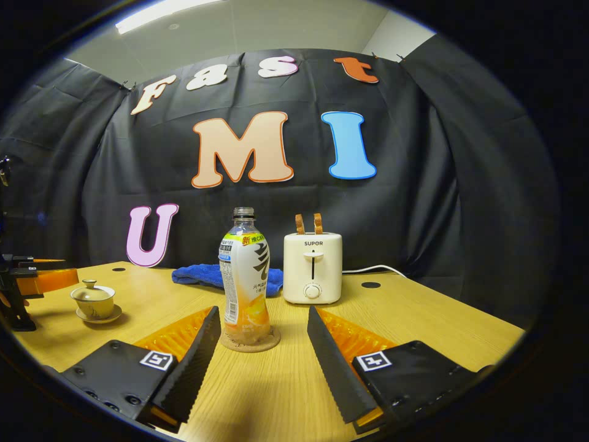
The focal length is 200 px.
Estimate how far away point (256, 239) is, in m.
0.215
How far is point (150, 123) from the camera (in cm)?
73.8
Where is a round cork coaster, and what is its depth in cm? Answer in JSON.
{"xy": [270, 339], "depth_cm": 23.6}
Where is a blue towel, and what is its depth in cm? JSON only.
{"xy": [202, 274], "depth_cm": 47.9}
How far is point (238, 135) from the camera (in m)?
0.649
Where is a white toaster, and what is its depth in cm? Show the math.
Location: (310, 250)
Edge pixels: (283, 268), (341, 268)
Size in pixels = 341 - 283 = 58 px
Real size ≈ 11.6 cm
Distance = focal length × real size / size in pixels = 200 × 11.6 / 58 = 40.0 cm
